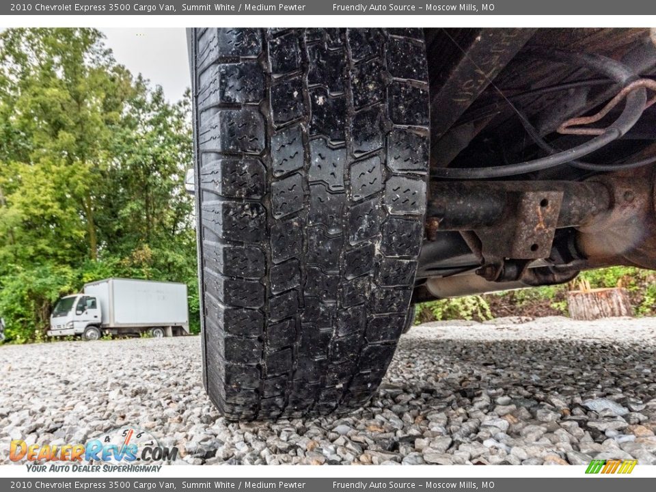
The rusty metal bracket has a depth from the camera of 90.6 centimetres.
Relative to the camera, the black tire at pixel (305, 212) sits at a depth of 72.0 centimetres.
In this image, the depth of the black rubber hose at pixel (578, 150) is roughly 85.4 centimetres.
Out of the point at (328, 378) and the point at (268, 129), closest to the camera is the point at (268, 129).
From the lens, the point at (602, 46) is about 81.4 centimetres away.
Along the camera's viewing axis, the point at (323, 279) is 75.0 centimetres out.
